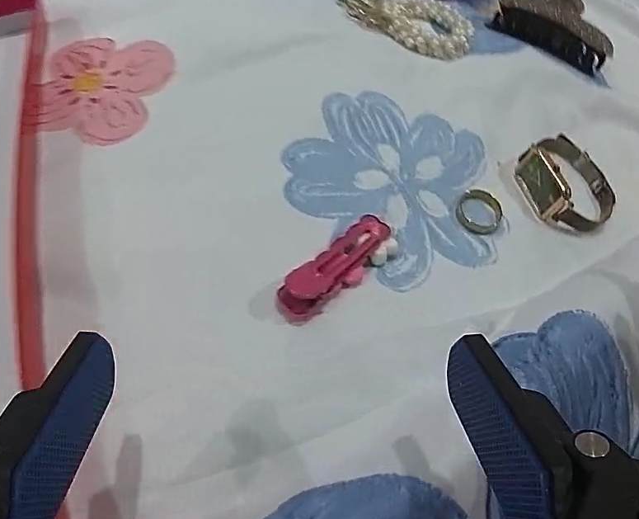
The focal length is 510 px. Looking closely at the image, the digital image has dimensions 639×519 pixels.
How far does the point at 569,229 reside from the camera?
0.249m

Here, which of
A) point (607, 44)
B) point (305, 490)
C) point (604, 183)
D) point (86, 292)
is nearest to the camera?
point (305, 490)

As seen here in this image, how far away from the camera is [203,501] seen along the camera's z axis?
15.5cm

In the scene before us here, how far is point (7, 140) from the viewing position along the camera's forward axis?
209 millimetres

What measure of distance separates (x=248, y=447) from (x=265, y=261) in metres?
0.076

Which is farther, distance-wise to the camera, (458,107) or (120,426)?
(458,107)

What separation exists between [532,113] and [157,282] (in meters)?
0.233

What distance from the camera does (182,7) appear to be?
0.871 ft

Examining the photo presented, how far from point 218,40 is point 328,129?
0.084 metres

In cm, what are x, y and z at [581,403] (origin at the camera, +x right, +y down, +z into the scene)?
(10.6, 6.0, 18.1)

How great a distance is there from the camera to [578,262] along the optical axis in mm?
240

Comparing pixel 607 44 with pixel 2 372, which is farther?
pixel 607 44

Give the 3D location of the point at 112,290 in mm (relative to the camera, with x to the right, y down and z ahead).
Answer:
(-81, 14, 189)

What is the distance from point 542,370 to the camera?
17.8 centimetres

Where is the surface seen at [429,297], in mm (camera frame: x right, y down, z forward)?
(47, 17, 215)

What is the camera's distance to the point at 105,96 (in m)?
0.231

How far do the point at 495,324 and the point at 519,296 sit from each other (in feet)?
0.078

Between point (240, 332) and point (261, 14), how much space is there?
0.626 ft

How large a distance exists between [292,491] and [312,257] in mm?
96

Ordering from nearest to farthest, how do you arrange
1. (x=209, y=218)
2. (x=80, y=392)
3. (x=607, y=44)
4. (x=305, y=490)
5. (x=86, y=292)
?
(x=80, y=392) < (x=305, y=490) < (x=86, y=292) < (x=209, y=218) < (x=607, y=44)

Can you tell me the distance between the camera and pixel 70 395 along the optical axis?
0.290 feet

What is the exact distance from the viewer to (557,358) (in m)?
0.182

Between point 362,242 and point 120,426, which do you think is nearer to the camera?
point 120,426
